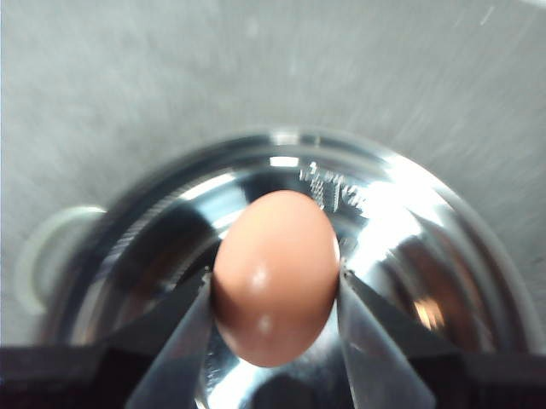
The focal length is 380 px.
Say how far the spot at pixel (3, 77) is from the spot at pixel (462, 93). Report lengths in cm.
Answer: 52.3 centimeters.
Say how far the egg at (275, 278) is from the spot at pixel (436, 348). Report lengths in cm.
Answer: 4.6 centimeters.
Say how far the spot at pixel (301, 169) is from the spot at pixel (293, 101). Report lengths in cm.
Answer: 20.0 centimeters.
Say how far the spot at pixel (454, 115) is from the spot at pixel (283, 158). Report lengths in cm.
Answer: 23.1 centimeters.
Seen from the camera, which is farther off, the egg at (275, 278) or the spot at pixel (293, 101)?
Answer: The spot at pixel (293, 101).
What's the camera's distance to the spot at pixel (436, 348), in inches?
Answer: 3.3 inches.
